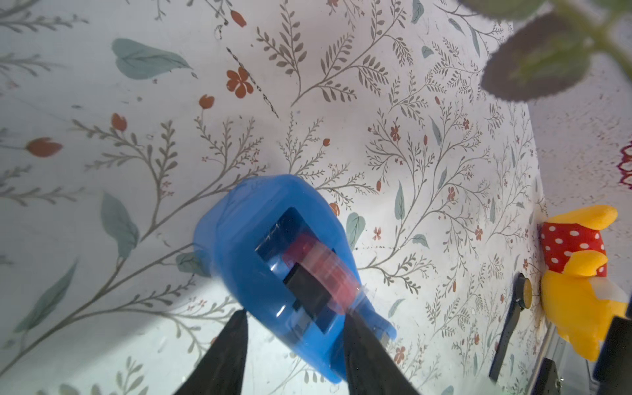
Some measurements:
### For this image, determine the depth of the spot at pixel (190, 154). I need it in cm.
11.4 cm.

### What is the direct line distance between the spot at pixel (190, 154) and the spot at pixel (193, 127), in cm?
1.4 cm.

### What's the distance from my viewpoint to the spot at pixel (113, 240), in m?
0.098 m.

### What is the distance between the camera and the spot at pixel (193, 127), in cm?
11.5 cm.

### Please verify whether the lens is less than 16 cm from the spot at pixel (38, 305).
Yes.

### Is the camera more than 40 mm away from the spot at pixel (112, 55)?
Yes.

